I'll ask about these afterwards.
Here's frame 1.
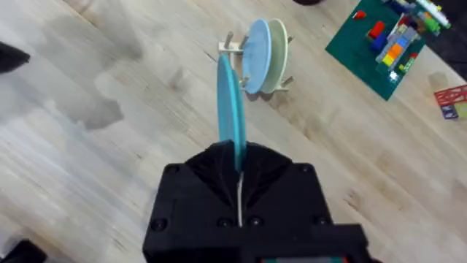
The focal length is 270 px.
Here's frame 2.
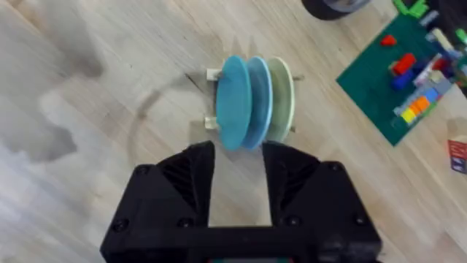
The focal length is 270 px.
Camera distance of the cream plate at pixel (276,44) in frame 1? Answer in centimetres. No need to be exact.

39 cm

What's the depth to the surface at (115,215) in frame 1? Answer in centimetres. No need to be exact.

43 cm

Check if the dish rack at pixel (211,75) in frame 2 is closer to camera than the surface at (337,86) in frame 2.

yes

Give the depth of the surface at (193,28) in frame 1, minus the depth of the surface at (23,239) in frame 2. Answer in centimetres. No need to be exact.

11 cm

